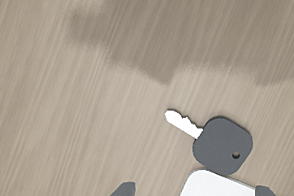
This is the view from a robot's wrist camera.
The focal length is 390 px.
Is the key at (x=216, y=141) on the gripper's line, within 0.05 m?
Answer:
yep
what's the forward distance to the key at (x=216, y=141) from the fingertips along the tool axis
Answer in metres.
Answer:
0.07
